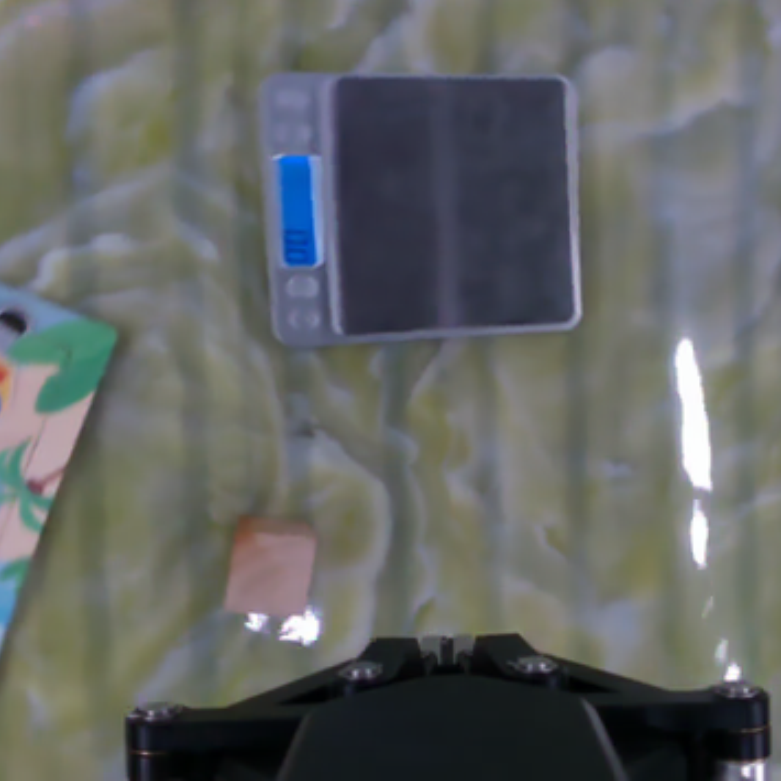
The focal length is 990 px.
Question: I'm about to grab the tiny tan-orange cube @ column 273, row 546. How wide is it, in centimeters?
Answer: about 3.0 centimeters

